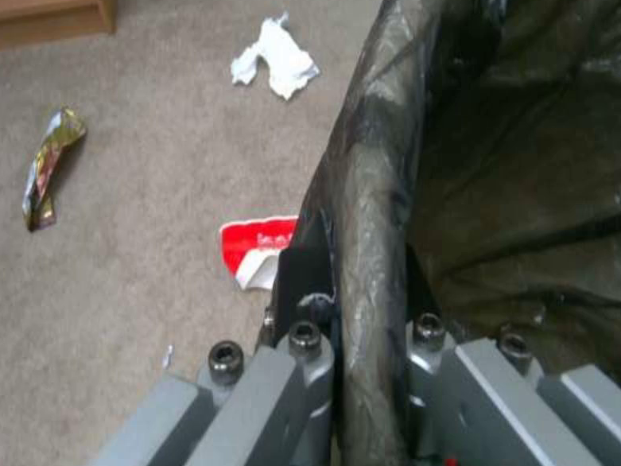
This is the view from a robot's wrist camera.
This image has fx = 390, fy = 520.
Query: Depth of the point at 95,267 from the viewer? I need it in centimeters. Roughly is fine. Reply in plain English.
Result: In camera coordinates, the point at 95,267 has a depth of 55 centimeters.
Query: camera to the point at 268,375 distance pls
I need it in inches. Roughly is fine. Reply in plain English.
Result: The depth of the point at 268,375 is 3 inches.
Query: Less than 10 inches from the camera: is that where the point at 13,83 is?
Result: No.
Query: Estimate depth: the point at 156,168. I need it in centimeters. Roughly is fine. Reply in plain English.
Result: Looking through the camera, the point at 156,168 is about 65 centimeters away.
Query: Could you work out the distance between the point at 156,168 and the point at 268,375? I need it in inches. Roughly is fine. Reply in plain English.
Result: Measured point to point, the point at 156,168 and the point at 268,375 are 25 inches apart.
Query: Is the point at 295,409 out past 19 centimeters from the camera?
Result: No.
